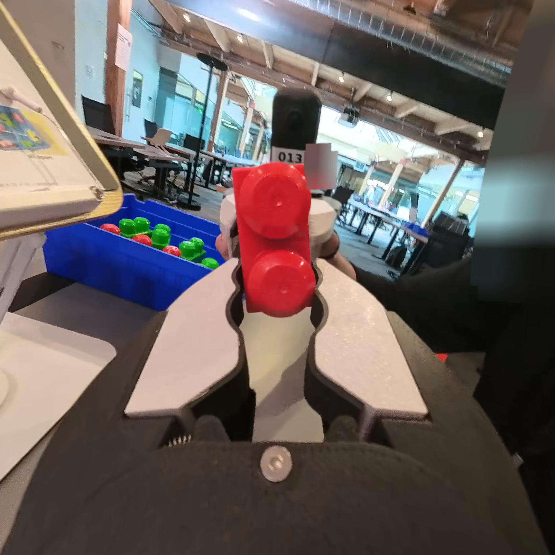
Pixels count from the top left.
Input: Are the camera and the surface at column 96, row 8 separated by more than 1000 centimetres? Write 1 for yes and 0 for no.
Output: 0
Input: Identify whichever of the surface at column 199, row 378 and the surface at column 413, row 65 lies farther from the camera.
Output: The surface at column 413, row 65.
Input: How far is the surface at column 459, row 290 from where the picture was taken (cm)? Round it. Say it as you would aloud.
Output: Thirty-seven centimetres.
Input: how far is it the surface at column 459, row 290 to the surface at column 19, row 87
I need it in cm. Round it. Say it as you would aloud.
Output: Fifty-two centimetres.
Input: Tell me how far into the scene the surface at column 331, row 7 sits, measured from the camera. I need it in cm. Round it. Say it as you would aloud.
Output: Two hundred ninety-one centimetres.
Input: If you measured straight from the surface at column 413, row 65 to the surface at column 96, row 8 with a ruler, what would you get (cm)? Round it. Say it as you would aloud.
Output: Five hundred fifty centimetres.
